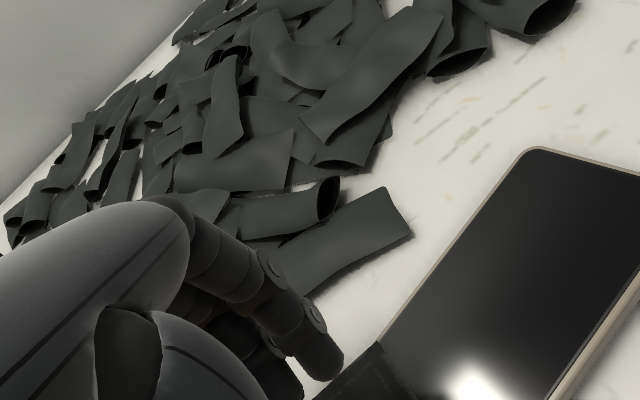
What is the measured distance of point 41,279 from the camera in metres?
0.077

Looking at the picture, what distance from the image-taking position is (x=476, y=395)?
7.37 inches

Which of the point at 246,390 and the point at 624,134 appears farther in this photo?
the point at 624,134

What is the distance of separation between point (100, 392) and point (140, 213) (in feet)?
0.157

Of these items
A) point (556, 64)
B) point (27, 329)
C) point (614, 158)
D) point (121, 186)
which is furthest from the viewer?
point (121, 186)

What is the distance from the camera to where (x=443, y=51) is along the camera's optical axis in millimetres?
316

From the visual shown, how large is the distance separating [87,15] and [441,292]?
67.8 centimetres

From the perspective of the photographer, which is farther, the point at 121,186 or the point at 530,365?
the point at 121,186

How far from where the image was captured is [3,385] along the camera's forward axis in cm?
5.9

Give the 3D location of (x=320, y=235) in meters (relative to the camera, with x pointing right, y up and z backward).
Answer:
(0.000, -0.020, -0.283)

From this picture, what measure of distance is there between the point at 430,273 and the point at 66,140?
682 millimetres

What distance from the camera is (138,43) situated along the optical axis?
74.2cm

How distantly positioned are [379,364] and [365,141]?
0.480ft

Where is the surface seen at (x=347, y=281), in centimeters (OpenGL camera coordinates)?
(1.5, -4.4, -27.0)

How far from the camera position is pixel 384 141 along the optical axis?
0.320 metres

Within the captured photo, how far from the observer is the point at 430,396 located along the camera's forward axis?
0.197 metres

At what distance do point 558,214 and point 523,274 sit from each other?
3.0cm

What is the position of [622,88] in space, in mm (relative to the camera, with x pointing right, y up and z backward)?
(146, 54, -240)

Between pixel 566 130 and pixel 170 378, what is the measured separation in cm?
22.8

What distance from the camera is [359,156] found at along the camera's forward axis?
12.15 inches

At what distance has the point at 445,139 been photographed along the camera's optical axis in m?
0.289

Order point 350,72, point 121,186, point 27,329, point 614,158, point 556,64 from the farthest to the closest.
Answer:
point 121,186 > point 350,72 > point 556,64 > point 614,158 > point 27,329

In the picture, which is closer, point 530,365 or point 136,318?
point 136,318
